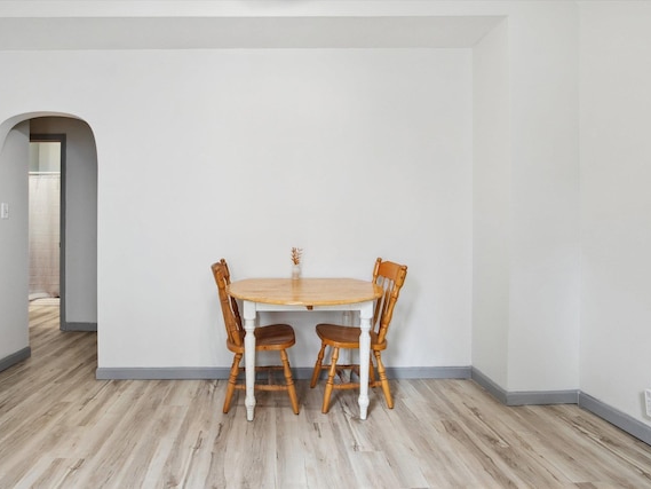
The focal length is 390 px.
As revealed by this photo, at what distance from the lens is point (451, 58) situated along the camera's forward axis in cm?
282

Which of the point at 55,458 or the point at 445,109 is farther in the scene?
the point at 445,109

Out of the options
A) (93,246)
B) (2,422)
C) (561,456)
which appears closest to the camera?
(561,456)

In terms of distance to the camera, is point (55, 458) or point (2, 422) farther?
point (2, 422)

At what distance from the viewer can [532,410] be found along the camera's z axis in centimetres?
231

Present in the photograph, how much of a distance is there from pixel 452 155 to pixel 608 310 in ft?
4.56

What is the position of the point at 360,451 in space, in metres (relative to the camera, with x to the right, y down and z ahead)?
(0.17, 0.99, 1.87)

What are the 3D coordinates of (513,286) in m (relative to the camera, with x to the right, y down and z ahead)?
(1.15, 0.26, 2.38)

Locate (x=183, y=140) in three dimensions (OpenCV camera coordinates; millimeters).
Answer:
(-1009, -741, 2819)

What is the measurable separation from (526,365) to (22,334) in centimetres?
375

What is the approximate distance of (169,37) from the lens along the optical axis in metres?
2.63

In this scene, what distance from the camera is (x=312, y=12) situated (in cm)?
238

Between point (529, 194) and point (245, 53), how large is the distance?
215 cm

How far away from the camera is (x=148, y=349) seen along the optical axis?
284 cm

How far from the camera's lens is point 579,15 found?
2.36m

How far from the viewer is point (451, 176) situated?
9.30 ft

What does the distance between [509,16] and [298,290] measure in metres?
2.10

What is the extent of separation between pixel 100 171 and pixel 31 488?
1965 millimetres

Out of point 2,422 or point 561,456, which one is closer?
point 561,456

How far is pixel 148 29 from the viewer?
254cm

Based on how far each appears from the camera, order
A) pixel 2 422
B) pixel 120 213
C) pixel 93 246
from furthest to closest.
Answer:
pixel 93 246 > pixel 120 213 > pixel 2 422

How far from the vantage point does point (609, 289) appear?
216cm

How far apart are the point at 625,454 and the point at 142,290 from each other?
9.79 feet
